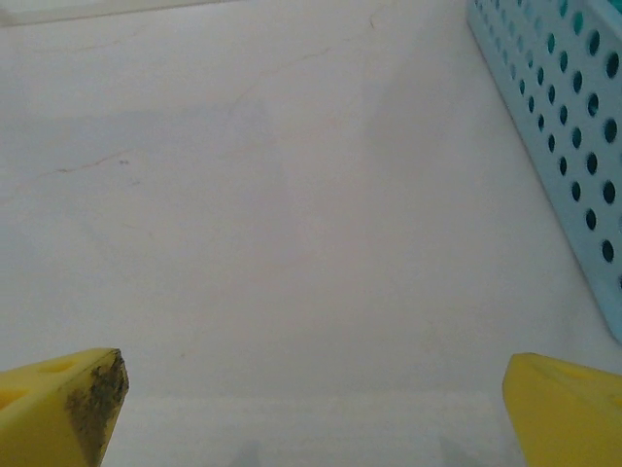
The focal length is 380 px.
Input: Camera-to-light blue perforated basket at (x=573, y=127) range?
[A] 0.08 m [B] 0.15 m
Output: B
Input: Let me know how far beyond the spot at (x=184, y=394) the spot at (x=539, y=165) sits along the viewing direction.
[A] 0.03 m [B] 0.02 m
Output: A
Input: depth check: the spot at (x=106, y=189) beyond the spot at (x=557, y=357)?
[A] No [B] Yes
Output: B
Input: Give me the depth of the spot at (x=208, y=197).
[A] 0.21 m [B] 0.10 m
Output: A
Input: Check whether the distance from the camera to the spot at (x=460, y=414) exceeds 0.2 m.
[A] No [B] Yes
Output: A
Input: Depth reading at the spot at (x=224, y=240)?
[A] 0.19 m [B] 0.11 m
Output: A
